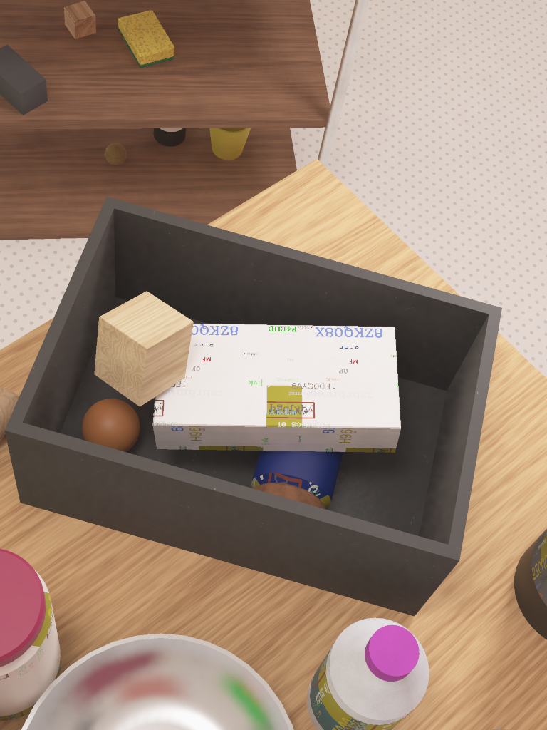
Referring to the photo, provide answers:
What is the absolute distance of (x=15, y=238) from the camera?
72.88 inches

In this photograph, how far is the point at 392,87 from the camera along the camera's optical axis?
2.151 m

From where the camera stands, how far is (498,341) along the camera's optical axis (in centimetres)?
90.1

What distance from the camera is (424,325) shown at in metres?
0.797

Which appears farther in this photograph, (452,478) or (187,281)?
(187,281)

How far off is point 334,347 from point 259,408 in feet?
0.241

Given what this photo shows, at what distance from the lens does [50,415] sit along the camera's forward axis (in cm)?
75.7

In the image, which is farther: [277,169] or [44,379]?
[277,169]

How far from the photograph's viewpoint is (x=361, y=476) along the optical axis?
818 millimetres

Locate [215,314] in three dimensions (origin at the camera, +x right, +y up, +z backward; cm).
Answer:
(-4.7, 4.1, -85.7)

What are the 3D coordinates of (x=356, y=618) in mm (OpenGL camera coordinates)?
(60, -183, -765)

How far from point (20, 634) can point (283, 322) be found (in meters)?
0.344

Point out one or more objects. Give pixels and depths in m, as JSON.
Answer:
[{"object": "ball", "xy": [111, 425], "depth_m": 0.769}, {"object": "box", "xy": [283, 391], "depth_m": 0.738}]

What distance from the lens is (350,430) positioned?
72.7cm

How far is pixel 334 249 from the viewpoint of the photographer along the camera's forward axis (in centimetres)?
92.8

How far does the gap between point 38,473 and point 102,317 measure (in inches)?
4.65

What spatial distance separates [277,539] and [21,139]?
1.422 meters

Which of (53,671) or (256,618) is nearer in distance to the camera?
(53,671)
